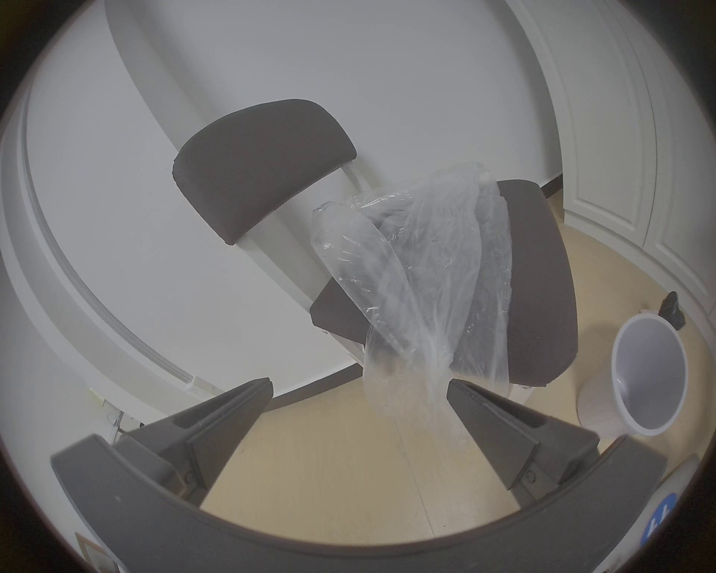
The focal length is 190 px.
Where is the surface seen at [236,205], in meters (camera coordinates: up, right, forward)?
(0.121, -0.180, 0.245)

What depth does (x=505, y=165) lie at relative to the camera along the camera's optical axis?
615 mm

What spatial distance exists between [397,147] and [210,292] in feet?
2.30

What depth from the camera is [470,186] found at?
246mm

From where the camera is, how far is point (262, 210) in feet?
0.91

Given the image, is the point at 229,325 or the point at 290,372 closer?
the point at 229,325

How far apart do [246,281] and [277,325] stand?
15.0cm

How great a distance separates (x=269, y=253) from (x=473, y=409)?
0.44 meters

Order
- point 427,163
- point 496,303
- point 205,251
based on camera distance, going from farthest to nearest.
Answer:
1. point 427,163
2. point 205,251
3. point 496,303

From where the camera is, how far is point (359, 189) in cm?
47.8

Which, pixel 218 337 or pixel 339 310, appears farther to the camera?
pixel 218 337

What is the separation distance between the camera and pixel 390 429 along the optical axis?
497 mm

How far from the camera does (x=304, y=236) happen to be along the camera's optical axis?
642 mm

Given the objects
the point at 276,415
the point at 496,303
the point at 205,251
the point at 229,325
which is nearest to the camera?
the point at 496,303

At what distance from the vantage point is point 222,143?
0.22 metres

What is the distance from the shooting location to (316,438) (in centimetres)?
57.7

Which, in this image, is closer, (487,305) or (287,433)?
(487,305)

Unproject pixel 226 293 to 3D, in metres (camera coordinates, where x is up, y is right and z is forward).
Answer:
(-0.014, -0.324, 0.422)

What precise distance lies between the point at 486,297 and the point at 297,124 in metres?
0.45

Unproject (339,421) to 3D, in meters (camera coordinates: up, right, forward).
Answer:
(-0.474, -0.064, 0.593)

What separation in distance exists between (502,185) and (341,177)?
1.496 feet

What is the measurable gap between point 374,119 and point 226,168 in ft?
1.62

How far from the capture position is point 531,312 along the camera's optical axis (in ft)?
0.45
